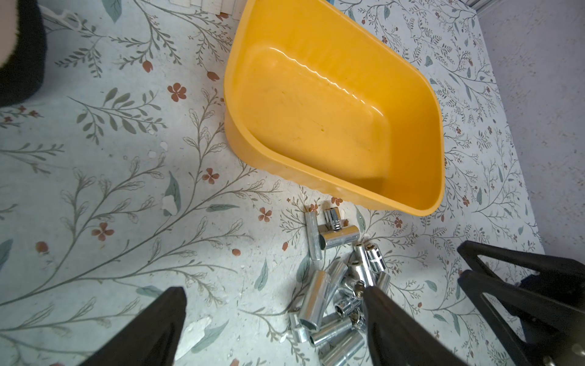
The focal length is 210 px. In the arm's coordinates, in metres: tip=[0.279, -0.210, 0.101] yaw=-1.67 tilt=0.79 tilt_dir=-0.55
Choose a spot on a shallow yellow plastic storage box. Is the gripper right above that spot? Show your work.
Shallow yellow plastic storage box: at (334, 120)
Spot straight below the gripper: (235, 265)
Offset right in the picture ≈ 0.111 m
Offset up in the picture ≈ 0.153 m
Picture right, in the arm's axes = (cos(yaw), sin(yaw)) = (cos(-1.67), sin(-1.67)) = (-0.099, -0.995)
Picture up, in the arm's axes = (-sin(yaw), cos(yaw)) = (0.995, -0.099)
Move = offset right × picture right + offset up × picture up = 0.111 × (-0.099, -0.995) + 0.153 × (0.995, -0.099) = (0.141, -0.126) m
Target = tip + move = (0.279, -0.210) + (0.141, -0.126) = (0.420, -0.336) m
Length of the move = √(0.141² + (-0.126)²) = 0.189 m
Lined up (within 0.02 m)? 0.189 ≥ 0.02, so no
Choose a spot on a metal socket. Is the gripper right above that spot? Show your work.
Metal socket: at (311, 310)
Spot straight below the gripper: (235, 265)
Offset right in the picture ≈ 0.065 m
Offset up in the picture ≈ -0.037 m
Picture right, in the arm's axes = (cos(yaw), sin(yaw)) = (cos(-1.67), sin(-1.67)) = (-0.099, -0.995)
Picture up, in the arm's axes = (-sin(yaw), cos(yaw)) = (0.995, -0.099)
Move = offset right × picture right + offset up × picture up = 0.065 × (-0.099, -0.995) + (-0.037) × (0.995, -0.099) = (-0.043, -0.061) m
Target = tip + move = (0.279, -0.210) + (-0.043, -0.061) = (0.236, -0.271) m
Length of the move = √((-0.043)² + (-0.061)²) = 0.075 m
Lined up (within 0.02 m)? 0.075 ≥ 0.02, so no
